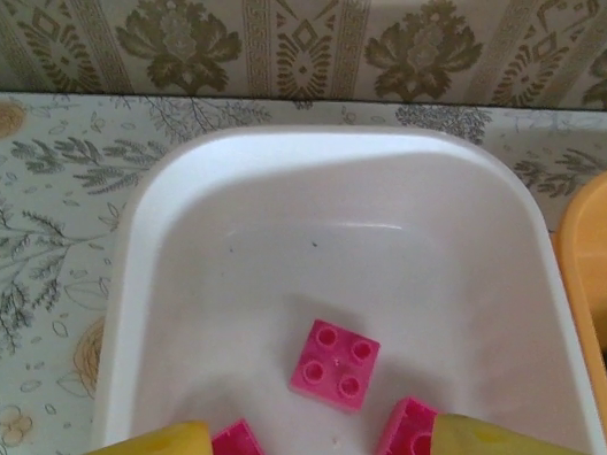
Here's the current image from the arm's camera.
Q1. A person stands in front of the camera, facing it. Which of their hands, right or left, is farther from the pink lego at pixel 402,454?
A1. right

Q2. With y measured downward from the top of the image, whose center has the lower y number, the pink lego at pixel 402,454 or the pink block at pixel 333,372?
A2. the pink block

